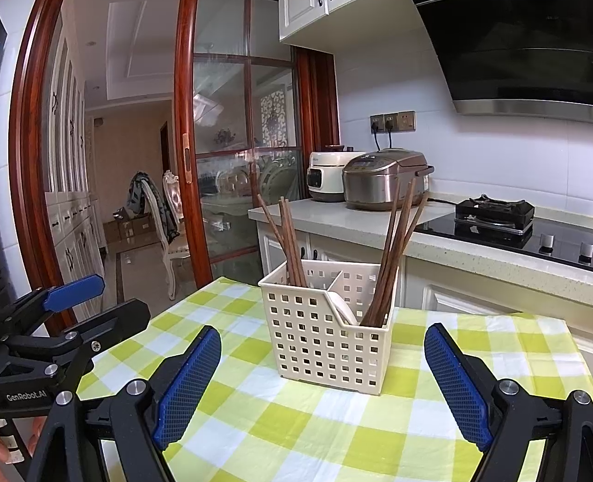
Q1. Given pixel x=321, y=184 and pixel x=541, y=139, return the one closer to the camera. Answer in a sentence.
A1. When pixel x=321, y=184 and pixel x=541, y=139 are compared by distance to the camera, the closer is pixel x=541, y=139.

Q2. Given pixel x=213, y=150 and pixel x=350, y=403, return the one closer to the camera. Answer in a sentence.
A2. When pixel x=213, y=150 and pixel x=350, y=403 are compared by distance to the camera, the closer is pixel x=350, y=403.

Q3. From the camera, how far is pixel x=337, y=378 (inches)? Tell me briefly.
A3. The image puts pixel x=337, y=378 at a depth of 12.5 inches.

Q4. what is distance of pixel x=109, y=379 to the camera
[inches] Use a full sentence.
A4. The distance from the camera to pixel x=109, y=379 comes out to 13.7 inches.

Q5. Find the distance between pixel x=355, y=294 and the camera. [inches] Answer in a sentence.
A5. By my estimate, pixel x=355, y=294 is 14.0 inches from the camera.

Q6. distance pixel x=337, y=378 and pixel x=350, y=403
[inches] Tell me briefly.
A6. Going straight from pixel x=337, y=378 to pixel x=350, y=403 covers 1.4 inches.

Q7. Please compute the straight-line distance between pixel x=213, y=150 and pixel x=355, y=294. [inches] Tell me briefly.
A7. Pixel x=213, y=150 and pixel x=355, y=294 sit about 44.5 inches from each other.

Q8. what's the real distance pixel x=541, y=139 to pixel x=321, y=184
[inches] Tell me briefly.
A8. The distance from pixel x=541, y=139 to pixel x=321, y=184 is 36.2 inches.

